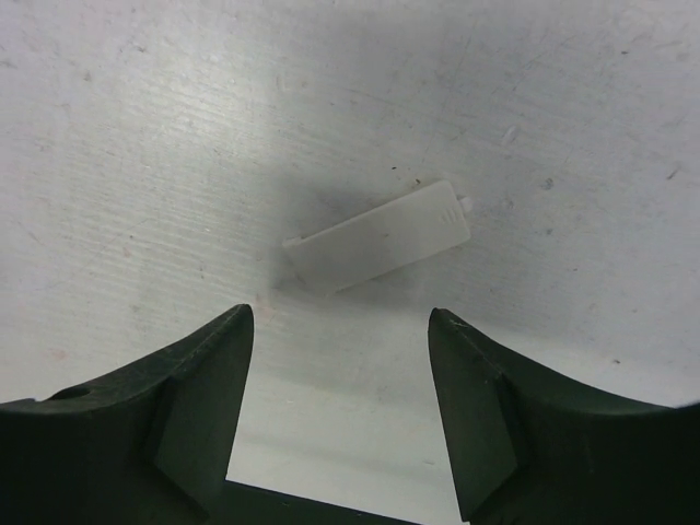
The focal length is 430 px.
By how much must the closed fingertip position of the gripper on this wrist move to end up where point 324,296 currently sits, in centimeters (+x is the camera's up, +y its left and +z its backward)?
(0.5, 0.6, -1.8)

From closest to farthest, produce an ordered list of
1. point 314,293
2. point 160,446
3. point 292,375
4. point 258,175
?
point 160,446
point 258,175
point 314,293
point 292,375

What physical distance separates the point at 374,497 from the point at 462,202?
179mm

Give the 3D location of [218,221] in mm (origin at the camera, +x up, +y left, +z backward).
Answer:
(14, 46, -153)

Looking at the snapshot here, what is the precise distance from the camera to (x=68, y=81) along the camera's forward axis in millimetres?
131

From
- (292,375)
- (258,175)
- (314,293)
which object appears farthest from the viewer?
(292,375)

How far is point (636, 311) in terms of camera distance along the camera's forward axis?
0.162 meters

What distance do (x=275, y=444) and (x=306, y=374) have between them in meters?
0.055

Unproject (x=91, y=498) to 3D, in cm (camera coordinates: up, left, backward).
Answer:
(-3.4, 3.7, -6.1)

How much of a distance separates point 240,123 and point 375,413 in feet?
0.461

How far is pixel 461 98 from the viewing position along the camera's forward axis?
12.7 cm

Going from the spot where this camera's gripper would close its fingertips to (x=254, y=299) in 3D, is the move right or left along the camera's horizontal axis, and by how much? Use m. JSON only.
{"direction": "left", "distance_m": 0.034}

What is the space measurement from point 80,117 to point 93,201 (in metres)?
0.030

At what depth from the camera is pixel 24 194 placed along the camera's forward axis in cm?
15.2

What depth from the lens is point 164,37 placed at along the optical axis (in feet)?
0.403

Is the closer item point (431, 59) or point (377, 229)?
point (431, 59)

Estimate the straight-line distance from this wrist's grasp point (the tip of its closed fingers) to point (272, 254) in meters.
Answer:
0.034

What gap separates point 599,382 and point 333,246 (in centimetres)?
12.9

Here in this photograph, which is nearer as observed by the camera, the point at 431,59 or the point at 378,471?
the point at 431,59

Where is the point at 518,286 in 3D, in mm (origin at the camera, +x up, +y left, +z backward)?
(-9, -63, -159)

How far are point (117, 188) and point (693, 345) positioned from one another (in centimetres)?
22.6

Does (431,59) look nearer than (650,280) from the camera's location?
Yes

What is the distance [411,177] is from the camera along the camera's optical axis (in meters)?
0.140

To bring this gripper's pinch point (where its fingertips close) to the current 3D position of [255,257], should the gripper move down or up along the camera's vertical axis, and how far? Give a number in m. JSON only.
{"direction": "up", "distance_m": 0.020}

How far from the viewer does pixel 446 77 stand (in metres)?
0.124

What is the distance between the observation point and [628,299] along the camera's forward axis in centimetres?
15.9

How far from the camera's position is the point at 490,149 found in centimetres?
13.4
